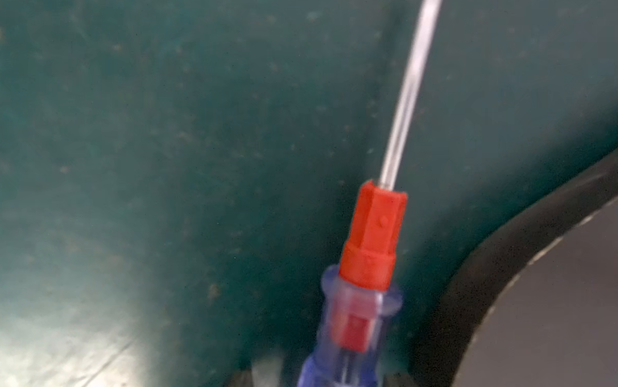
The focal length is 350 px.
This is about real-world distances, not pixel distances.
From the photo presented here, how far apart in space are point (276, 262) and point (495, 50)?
0.086 m

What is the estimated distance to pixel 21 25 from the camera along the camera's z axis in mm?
73

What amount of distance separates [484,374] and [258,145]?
8.7 centimetres

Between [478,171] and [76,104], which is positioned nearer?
[76,104]

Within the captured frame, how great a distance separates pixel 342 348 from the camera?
8.1 centimetres

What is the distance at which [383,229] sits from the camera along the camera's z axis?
0.264ft

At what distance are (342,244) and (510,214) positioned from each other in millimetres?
58

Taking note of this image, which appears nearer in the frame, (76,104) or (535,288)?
(76,104)

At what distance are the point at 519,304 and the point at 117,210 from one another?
112 mm

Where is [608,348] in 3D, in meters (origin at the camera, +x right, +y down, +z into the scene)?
(0.095, 0.046, 0.112)

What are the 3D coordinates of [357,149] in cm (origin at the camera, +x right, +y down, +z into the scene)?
(1.3, -1.1, 9.7)

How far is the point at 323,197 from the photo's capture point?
97 mm

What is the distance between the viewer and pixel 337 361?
0.081 meters

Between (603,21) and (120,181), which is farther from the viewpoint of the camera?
(603,21)

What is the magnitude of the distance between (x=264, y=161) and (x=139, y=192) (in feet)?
0.104

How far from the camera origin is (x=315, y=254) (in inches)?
3.86

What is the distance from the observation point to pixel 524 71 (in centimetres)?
10.8

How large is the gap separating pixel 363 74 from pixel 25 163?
8.4 cm

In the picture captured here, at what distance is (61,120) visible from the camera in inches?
3.06

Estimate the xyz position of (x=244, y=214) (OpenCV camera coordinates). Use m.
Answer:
(-0.017, 0.005, 0.092)

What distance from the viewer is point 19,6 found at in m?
0.073
